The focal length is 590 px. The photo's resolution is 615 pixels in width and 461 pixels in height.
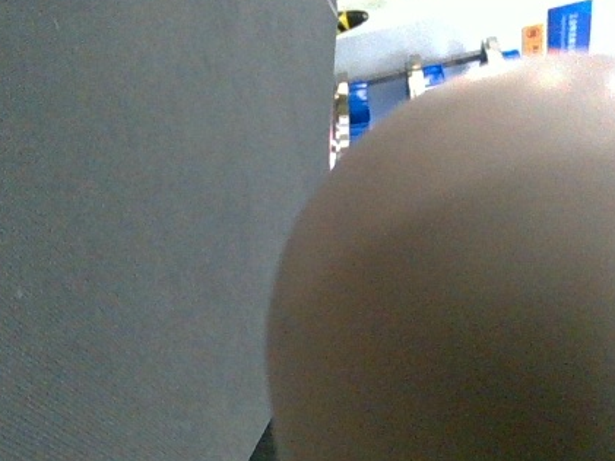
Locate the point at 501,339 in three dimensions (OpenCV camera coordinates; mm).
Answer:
(20, 11, 60)

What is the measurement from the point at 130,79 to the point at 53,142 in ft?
0.344

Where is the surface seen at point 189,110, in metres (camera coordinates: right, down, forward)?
(-0.091, -0.092, 0.452)

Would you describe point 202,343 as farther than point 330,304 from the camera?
Yes

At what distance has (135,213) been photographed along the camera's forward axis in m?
0.344

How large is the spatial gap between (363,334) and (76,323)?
23.7 cm

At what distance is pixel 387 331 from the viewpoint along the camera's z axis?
6.4 cm

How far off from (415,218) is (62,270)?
24.1 centimetres

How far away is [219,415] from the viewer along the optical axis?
0.398 meters

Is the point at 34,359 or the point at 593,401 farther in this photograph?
the point at 34,359

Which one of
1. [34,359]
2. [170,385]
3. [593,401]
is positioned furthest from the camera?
[170,385]

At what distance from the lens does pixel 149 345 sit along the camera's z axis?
33.0 cm

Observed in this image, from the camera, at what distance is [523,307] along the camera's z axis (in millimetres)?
61

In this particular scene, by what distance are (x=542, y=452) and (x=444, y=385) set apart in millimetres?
12

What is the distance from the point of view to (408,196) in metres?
0.066

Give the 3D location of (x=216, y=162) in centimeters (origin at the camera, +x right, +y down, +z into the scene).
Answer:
(-7.5, -5.6, 48.5)

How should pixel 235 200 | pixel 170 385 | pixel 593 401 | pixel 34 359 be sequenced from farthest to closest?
pixel 235 200
pixel 170 385
pixel 34 359
pixel 593 401

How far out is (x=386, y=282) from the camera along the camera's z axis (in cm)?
6.5

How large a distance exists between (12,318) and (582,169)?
23.0 cm

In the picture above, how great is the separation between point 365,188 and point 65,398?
0.755 feet

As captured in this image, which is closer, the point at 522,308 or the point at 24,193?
the point at 522,308

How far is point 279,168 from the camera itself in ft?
2.186

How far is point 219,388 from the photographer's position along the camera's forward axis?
406 mm
